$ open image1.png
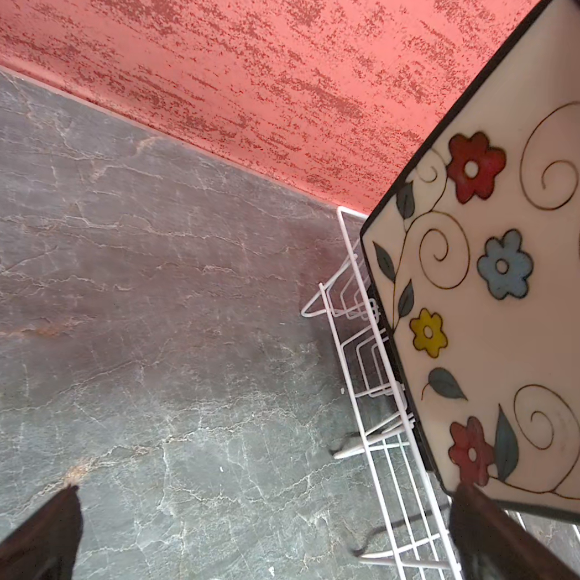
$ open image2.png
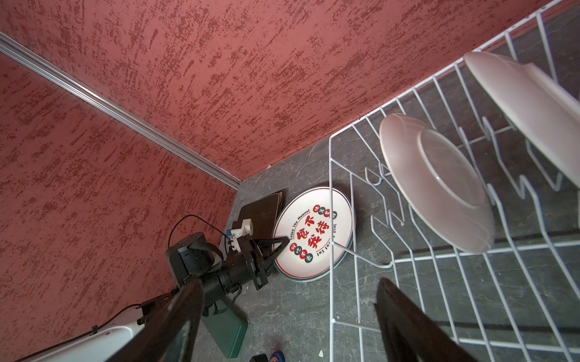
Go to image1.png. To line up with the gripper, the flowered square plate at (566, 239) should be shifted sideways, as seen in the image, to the left.
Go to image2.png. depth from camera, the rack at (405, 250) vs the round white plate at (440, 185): farther
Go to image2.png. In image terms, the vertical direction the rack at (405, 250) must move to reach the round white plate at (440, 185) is up.
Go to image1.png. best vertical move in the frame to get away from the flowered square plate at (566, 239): down
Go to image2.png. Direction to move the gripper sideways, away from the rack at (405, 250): left.
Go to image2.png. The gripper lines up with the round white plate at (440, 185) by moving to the right.
